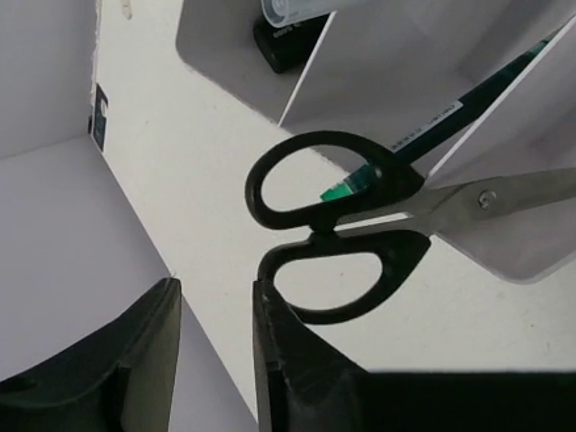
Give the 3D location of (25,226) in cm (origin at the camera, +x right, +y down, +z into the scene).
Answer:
(-35.9, 1.4, 67.3)

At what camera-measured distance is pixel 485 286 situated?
29.4 cm

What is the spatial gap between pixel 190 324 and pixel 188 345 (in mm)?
28

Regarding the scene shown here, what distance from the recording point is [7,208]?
0.677 meters

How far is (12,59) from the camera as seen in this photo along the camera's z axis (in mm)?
583

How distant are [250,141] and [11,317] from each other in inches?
16.01

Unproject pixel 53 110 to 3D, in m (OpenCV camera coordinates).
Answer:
(-0.327, -0.147, 0.693)

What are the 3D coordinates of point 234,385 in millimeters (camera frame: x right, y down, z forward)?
(-69, 220, 658)

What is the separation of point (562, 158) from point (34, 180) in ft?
2.234

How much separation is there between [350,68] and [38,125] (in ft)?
2.082

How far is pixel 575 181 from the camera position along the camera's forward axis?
0.188m

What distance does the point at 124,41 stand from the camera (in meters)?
0.550

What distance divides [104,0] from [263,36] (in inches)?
16.63

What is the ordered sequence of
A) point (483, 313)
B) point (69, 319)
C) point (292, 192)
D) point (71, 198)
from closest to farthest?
point (483, 313) < point (292, 192) < point (69, 319) < point (71, 198)

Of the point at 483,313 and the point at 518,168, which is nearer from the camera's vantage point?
the point at 518,168

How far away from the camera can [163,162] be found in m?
0.573

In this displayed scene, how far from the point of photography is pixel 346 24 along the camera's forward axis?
0.557 feet

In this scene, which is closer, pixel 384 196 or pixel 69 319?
pixel 384 196

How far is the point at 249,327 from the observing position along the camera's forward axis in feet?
1.775

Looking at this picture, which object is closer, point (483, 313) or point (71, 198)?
point (483, 313)

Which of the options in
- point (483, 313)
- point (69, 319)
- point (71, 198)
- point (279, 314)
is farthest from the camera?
point (71, 198)

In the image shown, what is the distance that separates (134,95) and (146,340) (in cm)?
52.7

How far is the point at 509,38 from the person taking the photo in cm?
23.9
